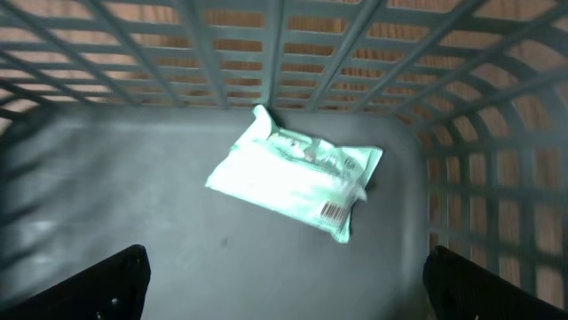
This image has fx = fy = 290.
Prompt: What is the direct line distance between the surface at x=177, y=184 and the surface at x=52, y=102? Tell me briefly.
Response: I get 11.4 cm.

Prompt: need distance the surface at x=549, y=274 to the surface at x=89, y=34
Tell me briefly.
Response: Somewhere around 27.2 cm.

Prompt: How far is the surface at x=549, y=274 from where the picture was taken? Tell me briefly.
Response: Depth: 16.3 cm.

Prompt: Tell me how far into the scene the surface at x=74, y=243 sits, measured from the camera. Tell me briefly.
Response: Roughly 24.3 cm.

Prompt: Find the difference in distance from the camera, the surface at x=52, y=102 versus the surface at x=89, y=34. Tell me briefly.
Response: About 9.2 cm further away.

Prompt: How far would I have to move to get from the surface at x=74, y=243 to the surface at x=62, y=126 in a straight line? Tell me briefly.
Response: About 10.0 cm, straight-line.

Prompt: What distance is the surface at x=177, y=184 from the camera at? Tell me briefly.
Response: The camera is 25.3 cm from the surface at x=177, y=184.

